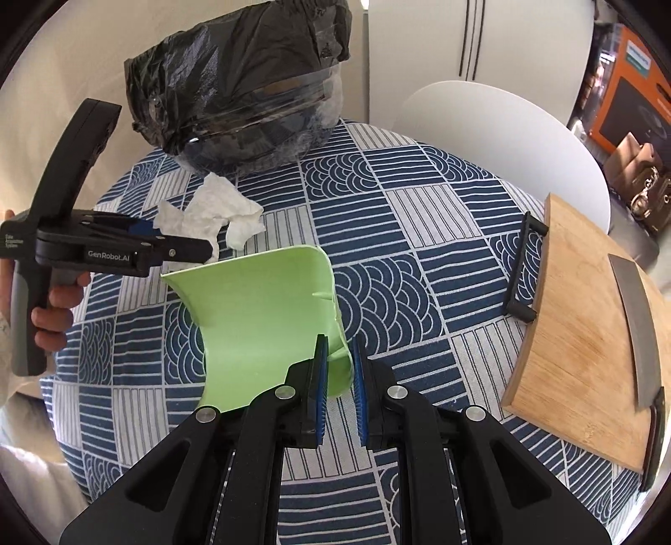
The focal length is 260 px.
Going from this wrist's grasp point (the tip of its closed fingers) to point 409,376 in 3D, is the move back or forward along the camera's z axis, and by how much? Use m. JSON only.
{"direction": "forward", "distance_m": 0.025}

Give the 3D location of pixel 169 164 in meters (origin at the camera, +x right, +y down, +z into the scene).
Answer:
(-0.260, -0.179, 0.316)

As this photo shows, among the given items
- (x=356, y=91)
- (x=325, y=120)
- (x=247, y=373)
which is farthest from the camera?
(x=356, y=91)

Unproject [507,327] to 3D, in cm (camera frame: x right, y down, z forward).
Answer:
(13.2, 3.7, 16.2)

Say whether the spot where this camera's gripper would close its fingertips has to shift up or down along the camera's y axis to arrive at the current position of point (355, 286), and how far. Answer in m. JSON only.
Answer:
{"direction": "up", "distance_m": 0.031}

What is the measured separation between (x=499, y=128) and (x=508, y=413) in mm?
388

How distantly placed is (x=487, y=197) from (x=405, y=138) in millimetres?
129

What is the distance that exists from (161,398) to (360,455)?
6.07 inches

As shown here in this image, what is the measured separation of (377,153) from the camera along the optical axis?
10.70 inches

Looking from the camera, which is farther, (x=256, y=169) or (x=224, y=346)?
(x=256, y=169)

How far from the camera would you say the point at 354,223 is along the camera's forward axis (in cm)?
22.0

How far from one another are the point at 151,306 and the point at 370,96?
4.665 ft

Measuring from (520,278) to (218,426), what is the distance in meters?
0.232

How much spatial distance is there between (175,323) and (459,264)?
23.9cm

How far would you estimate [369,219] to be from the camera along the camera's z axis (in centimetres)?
22.1

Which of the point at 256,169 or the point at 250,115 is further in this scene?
the point at 256,169

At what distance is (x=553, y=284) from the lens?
15.7 cm

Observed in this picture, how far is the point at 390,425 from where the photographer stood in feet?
0.219

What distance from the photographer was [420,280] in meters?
0.188

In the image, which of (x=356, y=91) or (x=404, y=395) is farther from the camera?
(x=356, y=91)

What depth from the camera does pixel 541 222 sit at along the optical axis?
7.54 inches

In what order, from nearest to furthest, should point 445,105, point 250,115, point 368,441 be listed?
point 368,441
point 250,115
point 445,105

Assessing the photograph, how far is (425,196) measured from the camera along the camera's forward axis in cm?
23.2

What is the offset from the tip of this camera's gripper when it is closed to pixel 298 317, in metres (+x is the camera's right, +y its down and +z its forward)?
(-0.020, -0.016, 0.004)

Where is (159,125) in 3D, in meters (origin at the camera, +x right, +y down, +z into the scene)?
(-0.164, -0.144, 0.170)

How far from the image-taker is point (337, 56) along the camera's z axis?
0.613ft

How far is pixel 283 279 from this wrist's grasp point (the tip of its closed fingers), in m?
0.045
